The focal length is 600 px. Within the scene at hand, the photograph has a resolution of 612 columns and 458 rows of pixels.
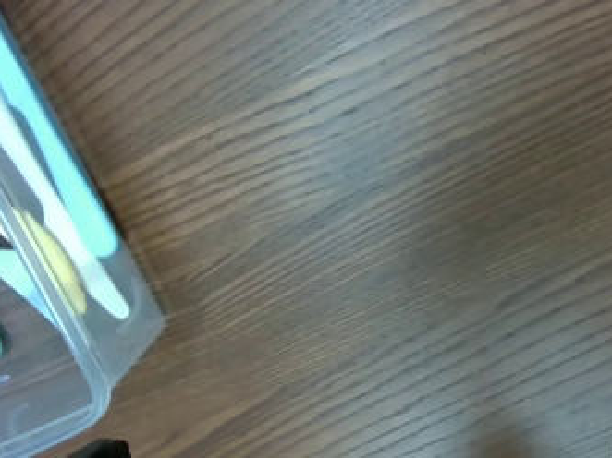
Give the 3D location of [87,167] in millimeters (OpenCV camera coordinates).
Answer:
(-129, -36, 372)

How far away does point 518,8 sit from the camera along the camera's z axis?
0.304 meters

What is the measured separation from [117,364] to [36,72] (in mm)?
175

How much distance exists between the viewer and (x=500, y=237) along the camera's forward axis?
0.331 meters

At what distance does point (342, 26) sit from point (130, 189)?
15.7 cm

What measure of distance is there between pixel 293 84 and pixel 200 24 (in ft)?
0.196

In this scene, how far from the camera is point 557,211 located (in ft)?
1.057

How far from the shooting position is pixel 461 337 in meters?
0.349

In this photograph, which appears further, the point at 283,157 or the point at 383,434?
the point at 383,434

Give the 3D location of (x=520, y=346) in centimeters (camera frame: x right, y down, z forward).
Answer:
(12.7, 7.0, 34.3)

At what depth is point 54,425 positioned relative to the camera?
30.3 centimetres

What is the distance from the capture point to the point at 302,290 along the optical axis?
0.363 metres

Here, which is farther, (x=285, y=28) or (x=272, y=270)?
(x=272, y=270)

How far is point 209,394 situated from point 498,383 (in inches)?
7.21

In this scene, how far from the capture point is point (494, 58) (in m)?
0.312

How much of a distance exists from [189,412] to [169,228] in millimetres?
124

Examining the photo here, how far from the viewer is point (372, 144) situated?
335 mm

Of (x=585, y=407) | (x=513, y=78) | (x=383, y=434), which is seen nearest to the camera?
(x=513, y=78)

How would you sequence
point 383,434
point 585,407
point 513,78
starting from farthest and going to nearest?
point 383,434 > point 585,407 > point 513,78

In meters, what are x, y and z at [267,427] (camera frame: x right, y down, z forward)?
(-0.025, 0.129, 0.389)

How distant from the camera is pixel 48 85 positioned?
0.365m

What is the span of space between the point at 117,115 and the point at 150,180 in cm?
4.1

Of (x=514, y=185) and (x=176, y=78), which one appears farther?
(x=176, y=78)
